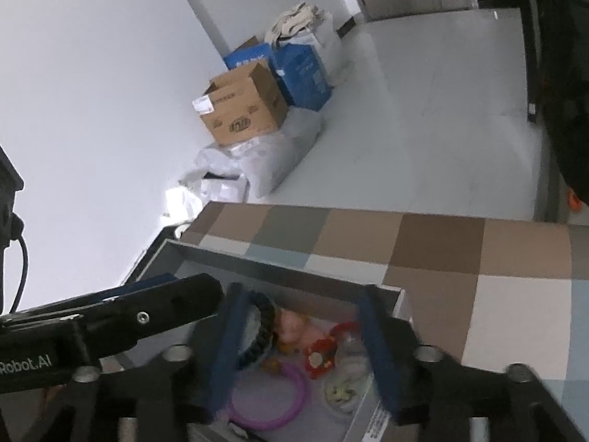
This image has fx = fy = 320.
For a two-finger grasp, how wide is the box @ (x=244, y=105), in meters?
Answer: 0.293 meters or so.
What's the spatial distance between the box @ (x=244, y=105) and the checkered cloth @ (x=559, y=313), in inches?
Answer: 40.6 inches
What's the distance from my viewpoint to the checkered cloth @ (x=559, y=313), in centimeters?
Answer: About 13.0 centimeters from the camera.
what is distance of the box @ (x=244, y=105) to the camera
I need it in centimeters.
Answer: Maybe 101.4 centimeters.
